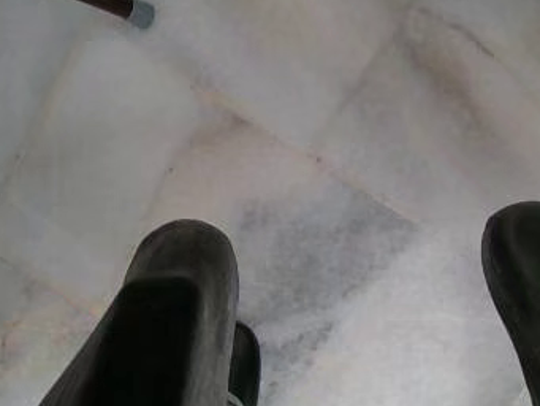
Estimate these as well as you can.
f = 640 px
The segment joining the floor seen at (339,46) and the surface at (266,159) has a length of 5.7 in.
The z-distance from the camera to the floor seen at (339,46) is 27.1 in.
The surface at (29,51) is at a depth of 26.9 in.
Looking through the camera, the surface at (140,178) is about 26.5 in away.
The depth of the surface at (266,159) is 26.6 in.
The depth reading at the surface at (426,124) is 26.8 in.
